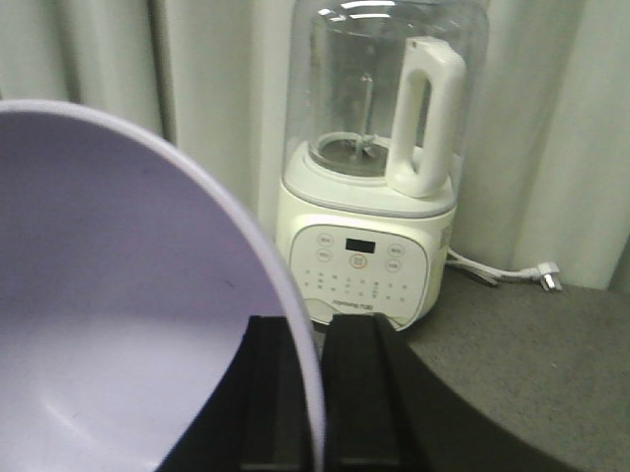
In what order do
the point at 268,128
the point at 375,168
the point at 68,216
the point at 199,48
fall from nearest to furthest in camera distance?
the point at 68,216, the point at 375,168, the point at 199,48, the point at 268,128

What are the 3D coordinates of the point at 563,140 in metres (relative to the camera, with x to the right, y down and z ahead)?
(0.318, -0.123, 0.633)

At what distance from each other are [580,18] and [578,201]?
229mm

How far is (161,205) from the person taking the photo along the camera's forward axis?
139 mm

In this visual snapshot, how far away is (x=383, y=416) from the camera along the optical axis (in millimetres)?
81

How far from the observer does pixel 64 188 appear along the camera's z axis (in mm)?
138

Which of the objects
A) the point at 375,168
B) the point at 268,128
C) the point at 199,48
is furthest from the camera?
the point at 268,128

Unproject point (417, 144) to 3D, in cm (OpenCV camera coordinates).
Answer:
(10.9, -9.8, 52.2)

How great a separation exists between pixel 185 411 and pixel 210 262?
0.166 feet

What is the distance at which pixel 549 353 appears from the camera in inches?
23.11

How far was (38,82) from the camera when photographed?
2.233 ft

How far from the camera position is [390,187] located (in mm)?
529

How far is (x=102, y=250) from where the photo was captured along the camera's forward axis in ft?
0.51

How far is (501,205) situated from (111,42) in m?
0.56

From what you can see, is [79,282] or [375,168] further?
[375,168]

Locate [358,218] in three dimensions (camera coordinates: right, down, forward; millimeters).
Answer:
(45, -18, 501)

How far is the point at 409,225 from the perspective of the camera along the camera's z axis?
499mm

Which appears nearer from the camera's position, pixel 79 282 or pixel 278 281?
pixel 278 281

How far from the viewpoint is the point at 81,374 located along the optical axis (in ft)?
0.54

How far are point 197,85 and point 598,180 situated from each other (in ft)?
1.76

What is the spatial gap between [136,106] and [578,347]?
2.121ft

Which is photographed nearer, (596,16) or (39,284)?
(39,284)

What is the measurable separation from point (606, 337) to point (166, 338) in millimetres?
619
